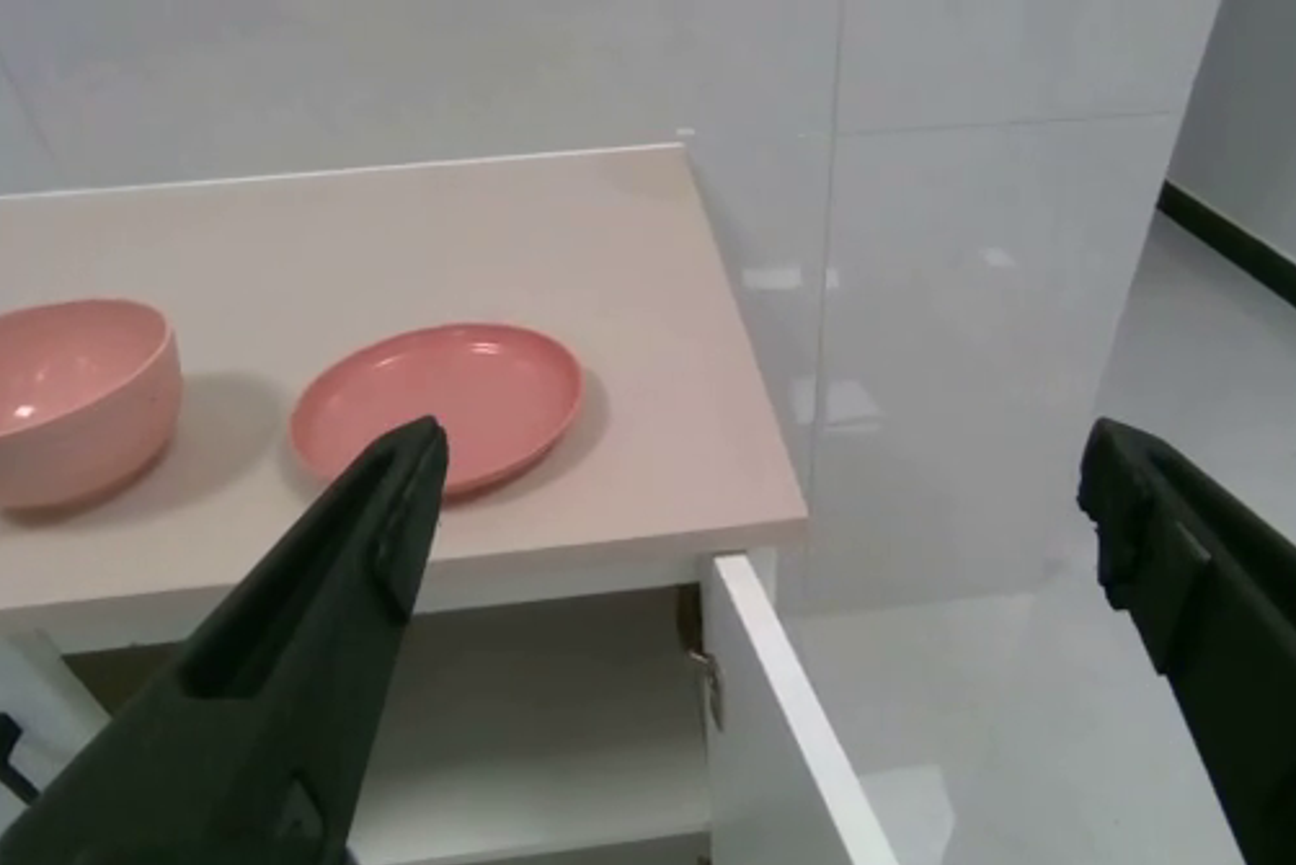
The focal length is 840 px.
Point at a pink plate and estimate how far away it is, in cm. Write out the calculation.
Pixel: (489, 375)
Opposite edges: (295, 409), (577, 409)
Size in the image = 577 − 295 = 282 px
Real size ≈ 16.8 cm
Depth = focal length × real size ÷ size in the image = 840 × 16.8 ÷ 282 = 50.0 cm
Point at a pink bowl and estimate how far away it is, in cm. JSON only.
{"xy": [58, 447], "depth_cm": 41.5}
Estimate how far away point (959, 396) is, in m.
1.19
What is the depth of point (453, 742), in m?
0.75
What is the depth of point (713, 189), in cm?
94.0
